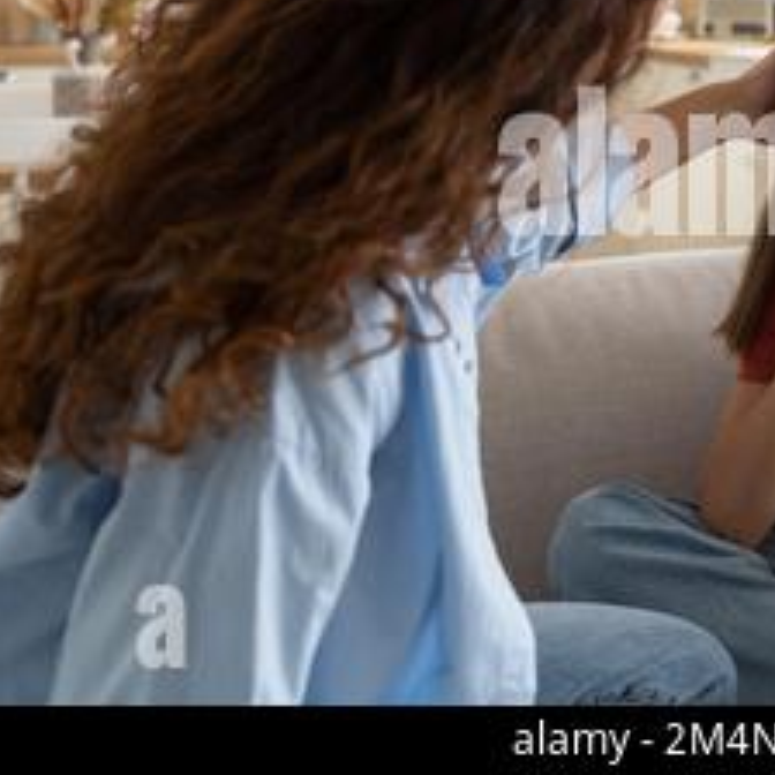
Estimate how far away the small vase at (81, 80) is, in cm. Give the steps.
Endpoints: (79, 33), (77, 117)
Physical span ≈ 13.7 cm
Apparent span = √((79 − 77)² + (117 − 33)²) = 84 px
Focal length ≈ 2050 px
Depth = focal length × physical span ÷ apparent span = 2050 × 13.7 ÷ 84 = 334.3 cm
